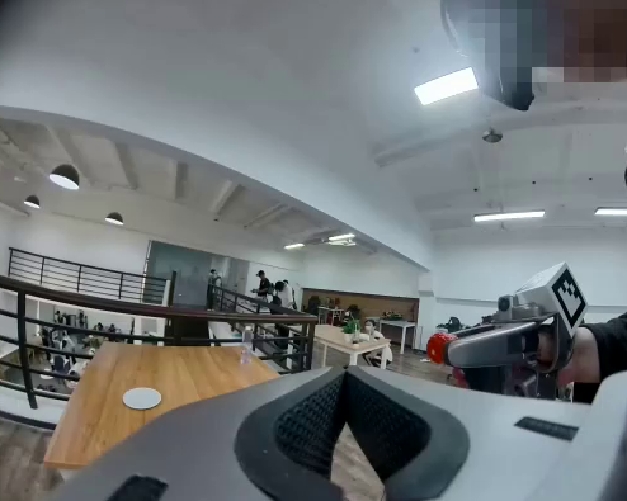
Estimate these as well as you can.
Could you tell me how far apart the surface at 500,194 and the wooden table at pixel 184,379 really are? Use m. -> ~3.19 meters
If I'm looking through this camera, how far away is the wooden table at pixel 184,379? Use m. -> ~0.64 meters
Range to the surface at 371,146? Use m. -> ~1.82 meters
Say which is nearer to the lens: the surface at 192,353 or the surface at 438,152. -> The surface at 192,353
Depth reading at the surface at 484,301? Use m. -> ~2.05 meters
